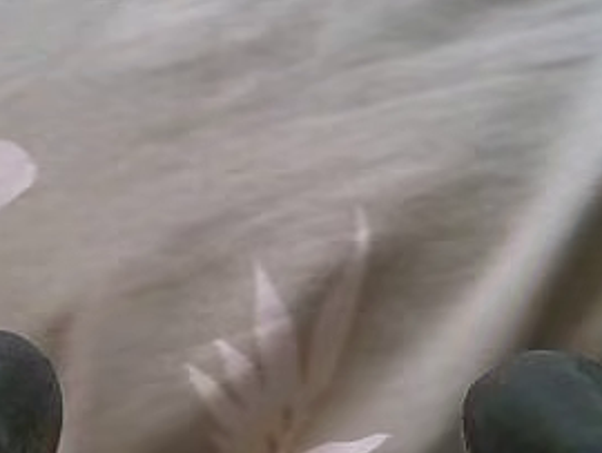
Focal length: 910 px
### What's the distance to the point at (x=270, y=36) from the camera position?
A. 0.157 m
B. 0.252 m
B

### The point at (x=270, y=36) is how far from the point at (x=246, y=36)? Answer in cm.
0.7 cm

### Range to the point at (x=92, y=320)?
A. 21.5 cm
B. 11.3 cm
A

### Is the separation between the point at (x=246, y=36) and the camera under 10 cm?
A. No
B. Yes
A

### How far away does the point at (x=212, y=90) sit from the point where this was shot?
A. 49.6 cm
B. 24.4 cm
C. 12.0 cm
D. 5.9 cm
B

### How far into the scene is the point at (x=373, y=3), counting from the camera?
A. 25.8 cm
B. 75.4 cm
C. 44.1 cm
A

